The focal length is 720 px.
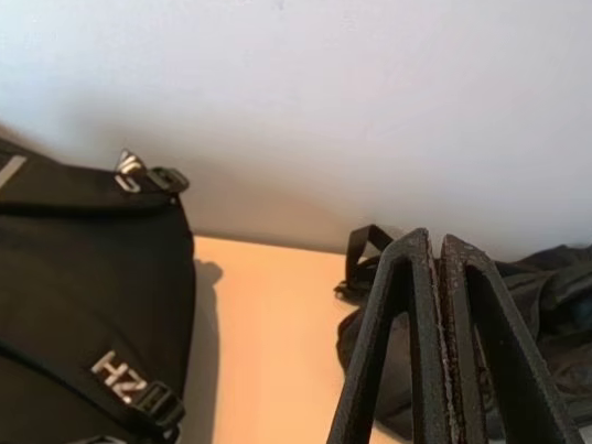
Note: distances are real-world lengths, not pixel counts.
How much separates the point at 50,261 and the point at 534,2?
429 mm

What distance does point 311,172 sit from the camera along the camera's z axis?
0.76 m

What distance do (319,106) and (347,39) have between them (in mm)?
79

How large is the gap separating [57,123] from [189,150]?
14.0 cm

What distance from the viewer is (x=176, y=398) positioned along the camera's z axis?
52.6 cm

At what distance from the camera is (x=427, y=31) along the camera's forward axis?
0.61 meters

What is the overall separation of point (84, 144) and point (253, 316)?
10.09 inches

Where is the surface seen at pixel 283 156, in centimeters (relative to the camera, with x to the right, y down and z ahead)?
(-1.0, -6.5, 74.9)

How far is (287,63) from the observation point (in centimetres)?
66.9

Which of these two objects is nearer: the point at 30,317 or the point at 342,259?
the point at 30,317

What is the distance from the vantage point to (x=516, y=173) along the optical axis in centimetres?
69.4

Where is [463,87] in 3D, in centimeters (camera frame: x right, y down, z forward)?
(15.2, -12.1, 64.4)

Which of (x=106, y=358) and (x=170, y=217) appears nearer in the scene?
(x=106, y=358)

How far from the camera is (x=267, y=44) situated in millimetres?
659

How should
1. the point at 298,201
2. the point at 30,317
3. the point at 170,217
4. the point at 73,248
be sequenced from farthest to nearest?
the point at 298,201 → the point at 170,217 → the point at 73,248 → the point at 30,317

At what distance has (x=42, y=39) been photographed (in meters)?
0.71

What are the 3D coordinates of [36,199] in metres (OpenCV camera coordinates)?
(-0.200, -0.016, 0.588)

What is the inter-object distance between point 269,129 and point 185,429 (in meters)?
0.30

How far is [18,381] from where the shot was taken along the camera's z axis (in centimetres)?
49.6

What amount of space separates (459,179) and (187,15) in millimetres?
298

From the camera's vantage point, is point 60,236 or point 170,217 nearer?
point 60,236

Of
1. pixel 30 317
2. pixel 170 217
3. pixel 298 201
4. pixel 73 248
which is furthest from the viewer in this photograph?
pixel 298 201

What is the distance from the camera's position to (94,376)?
1.666 ft
